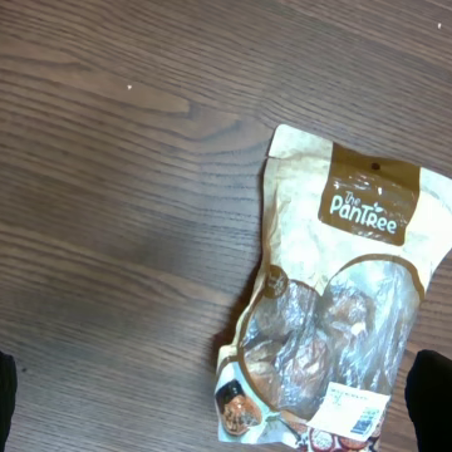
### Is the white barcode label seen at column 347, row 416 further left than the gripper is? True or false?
false

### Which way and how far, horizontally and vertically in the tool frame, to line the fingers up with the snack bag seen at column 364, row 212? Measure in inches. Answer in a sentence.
Aligning the claw with the snack bag seen at column 364, row 212 in the gripper frame takes 4.6 in to the right and 1.8 in down.

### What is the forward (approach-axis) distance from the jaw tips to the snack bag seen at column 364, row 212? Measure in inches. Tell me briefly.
Estimated 7.7 in.

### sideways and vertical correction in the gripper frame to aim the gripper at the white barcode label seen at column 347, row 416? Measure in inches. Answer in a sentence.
It's 4.0 in to the right and 6.6 in down in the gripper's frame.

